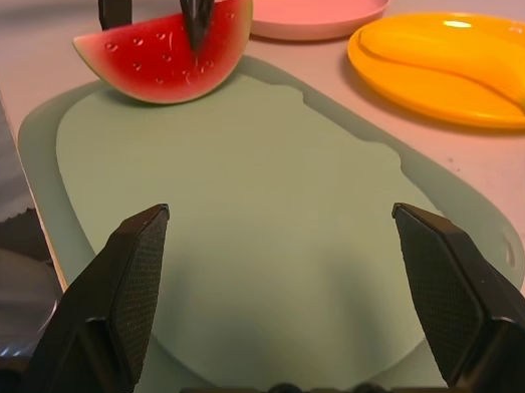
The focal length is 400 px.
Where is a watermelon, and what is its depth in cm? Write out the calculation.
Pixel: (146, 59)
Endpoints: (161, 18), (182, 101)
Size in the image = √((182 - 161)² + (101 - 18)²) = 86 px
Real size ≈ 5.5 cm
Distance = focal length · real size / size in the image = 400 · 5.5 / 86 = 25.6 cm
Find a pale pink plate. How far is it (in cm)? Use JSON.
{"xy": [301, 4], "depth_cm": 41.4}
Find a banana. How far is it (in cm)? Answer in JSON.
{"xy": [491, 61], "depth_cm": 28.3}
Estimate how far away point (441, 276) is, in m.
0.096
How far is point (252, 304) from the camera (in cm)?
16.6
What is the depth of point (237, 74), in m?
0.311
